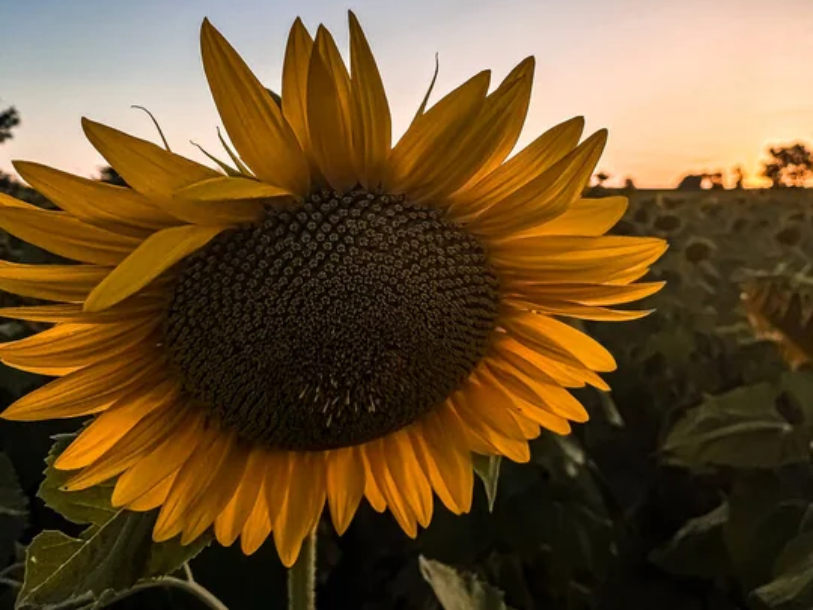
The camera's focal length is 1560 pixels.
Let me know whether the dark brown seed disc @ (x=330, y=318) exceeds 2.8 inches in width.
Yes
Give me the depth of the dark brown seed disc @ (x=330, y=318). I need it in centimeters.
Along the camera's viewing axis, the dark brown seed disc @ (x=330, y=318) is 64.3 centimeters out.
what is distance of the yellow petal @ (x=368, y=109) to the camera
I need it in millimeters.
The yellow petal @ (x=368, y=109) sits 617 millimeters from the camera.
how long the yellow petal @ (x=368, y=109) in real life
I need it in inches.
In real life, the yellow petal @ (x=368, y=109) is about 2.7 inches long.
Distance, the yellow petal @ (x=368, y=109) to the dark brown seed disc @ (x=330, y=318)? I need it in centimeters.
The distance of the yellow petal @ (x=368, y=109) from the dark brown seed disc @ (x=330, y=318) is about 8.9 centimeters.
